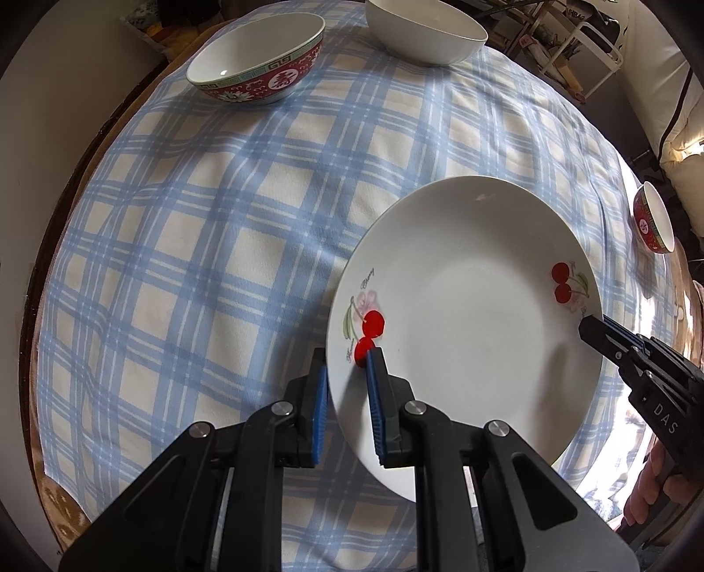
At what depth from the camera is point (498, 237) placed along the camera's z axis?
14.9 centimetres

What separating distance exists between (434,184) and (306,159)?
0.08 meters

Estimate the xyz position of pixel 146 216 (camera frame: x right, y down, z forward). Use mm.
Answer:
(-143, -50, 149)

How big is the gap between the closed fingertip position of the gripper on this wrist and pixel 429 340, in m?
0.05

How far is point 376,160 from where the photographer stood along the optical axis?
16.5cm

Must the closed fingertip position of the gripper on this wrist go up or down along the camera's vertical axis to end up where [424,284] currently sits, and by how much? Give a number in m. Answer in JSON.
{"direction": "up", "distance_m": 0.036}

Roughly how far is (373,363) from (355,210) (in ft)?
0.30

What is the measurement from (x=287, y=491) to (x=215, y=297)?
0.12 m

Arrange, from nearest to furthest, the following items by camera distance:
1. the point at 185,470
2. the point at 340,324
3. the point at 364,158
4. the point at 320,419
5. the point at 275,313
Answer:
the point at 185,470, the point at 320,419, the point at 340,324, the point at 275,313, the point at 364,158

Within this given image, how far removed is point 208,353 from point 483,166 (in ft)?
0.77

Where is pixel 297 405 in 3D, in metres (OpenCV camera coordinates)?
(-0.017, 0.039, 0.081)

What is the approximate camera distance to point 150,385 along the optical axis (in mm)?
127

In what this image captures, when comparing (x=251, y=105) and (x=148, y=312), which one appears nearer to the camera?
(x=148, y=312)

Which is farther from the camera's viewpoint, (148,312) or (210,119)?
(210,119)

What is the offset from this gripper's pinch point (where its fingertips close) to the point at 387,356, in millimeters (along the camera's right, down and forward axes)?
(20, 1, 4)

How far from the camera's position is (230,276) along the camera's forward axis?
14.4cm

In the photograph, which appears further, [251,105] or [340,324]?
[251,105]

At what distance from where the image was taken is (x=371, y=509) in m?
0.14

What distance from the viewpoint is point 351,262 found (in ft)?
0.39

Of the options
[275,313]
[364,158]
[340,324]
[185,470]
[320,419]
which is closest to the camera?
[185,470]

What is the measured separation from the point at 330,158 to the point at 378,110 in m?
0.06

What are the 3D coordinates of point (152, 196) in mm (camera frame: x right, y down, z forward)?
(-144, -66, 154)

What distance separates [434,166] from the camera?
174 mm

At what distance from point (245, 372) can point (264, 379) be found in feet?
0.04

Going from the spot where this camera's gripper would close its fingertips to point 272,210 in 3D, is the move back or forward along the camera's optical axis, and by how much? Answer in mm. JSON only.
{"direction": "forward", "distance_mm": 23}

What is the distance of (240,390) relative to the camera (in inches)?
5.30

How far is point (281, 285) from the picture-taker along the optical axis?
0.483ft
